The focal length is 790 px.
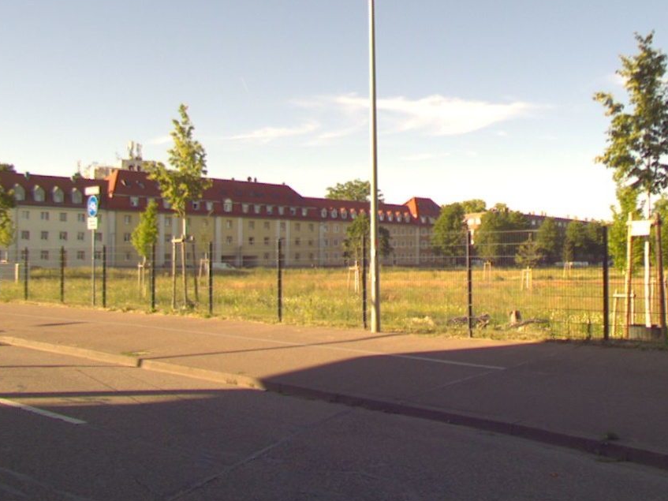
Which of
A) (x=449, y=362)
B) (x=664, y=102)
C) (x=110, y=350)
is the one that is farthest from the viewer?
(x=110, y=350)

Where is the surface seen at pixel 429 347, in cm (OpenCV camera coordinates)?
(157, 154, 1282)

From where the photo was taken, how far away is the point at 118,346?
14.4 meters

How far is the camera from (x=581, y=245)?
38.3 feet

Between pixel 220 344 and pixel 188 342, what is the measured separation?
666 millimetres

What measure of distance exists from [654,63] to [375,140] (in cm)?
500

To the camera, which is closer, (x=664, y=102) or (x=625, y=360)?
(x=625, y=360)

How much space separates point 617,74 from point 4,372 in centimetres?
1078

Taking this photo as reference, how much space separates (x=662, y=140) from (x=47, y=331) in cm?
1344

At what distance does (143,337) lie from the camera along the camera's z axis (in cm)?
1581

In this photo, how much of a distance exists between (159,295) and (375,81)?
3509cm

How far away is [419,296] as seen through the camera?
162 feet

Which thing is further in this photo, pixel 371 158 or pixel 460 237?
pixel 371 158

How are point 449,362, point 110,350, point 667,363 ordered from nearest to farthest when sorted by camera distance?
point 667,363
point 449,362
point 110,350

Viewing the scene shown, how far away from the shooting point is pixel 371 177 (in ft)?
47.6

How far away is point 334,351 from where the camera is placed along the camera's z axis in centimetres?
1267

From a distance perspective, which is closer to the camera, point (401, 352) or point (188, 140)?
point (401, 352)

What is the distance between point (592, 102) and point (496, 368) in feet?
16.4

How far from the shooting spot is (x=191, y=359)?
41.4 feet

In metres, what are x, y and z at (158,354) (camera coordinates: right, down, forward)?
(-2.90, 1.68, 13.34)

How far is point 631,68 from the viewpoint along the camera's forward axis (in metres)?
12.9

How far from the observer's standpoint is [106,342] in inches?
600

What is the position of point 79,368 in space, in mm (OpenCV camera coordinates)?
(-4003, 1802, 12770)
